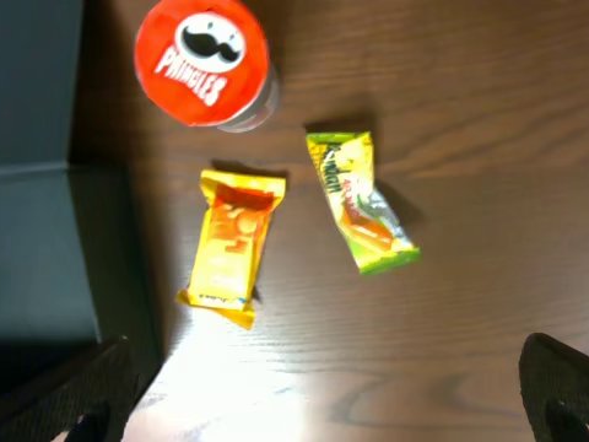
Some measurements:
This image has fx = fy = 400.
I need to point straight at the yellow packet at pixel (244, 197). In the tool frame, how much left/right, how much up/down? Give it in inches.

Left 2.4 inches; down 1.7 inches.

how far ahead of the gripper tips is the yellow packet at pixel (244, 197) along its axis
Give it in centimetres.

21.8 centimetres.

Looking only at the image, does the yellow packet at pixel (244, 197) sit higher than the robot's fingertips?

Yes.

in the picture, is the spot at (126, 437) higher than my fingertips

No.

